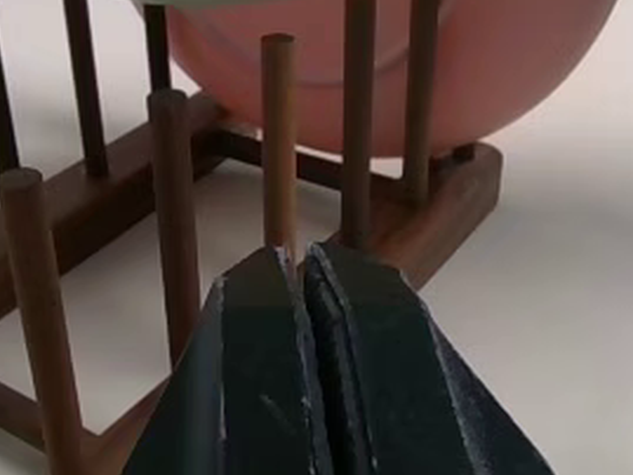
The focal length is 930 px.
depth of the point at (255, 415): 6.8 cm.
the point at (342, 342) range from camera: 7.6 cm.
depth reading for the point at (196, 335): 7.9 cm.
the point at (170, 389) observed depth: 7.4 cm.
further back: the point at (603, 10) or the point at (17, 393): The point at (603, 10).
